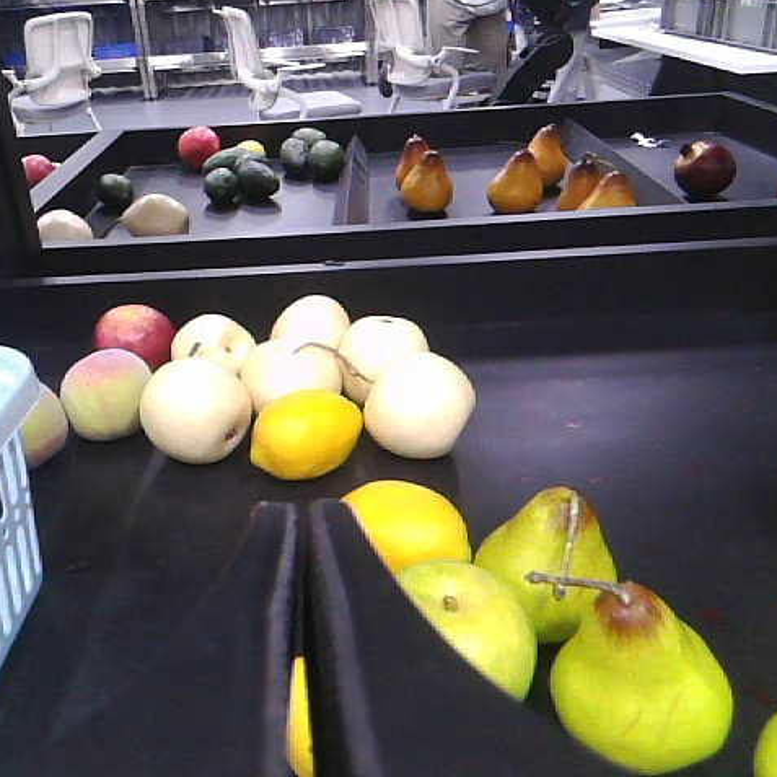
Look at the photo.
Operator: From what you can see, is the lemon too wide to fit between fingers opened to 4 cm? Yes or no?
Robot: yes
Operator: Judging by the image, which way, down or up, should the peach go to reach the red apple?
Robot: up
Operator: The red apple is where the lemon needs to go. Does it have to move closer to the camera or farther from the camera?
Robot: farther
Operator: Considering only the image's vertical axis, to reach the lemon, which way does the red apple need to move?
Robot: down
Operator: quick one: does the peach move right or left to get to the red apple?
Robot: right
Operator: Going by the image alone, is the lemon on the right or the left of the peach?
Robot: right
